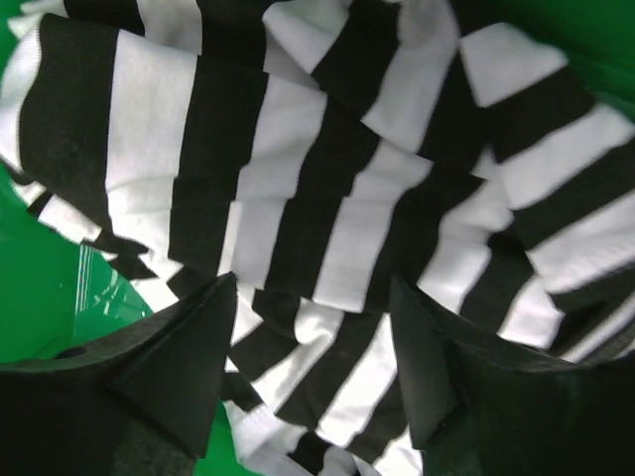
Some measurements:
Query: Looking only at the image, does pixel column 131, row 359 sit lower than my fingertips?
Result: Yes.
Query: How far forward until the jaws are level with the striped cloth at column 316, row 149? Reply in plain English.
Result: The approach-axis offset between the TCP and the striped cloth at column 316, row 149 is 0.016 m.
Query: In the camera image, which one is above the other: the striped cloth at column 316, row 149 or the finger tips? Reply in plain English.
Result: The striped cloth at column 316, row 149 appears above the finger tips in the camera image.
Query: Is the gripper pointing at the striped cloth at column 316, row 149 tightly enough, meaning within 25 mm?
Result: No
